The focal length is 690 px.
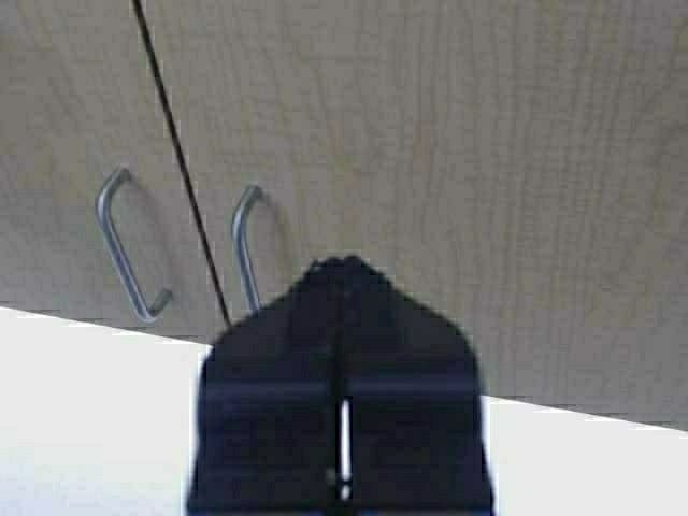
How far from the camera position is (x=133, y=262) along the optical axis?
0.42 m

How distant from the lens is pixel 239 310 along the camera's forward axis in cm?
42.9
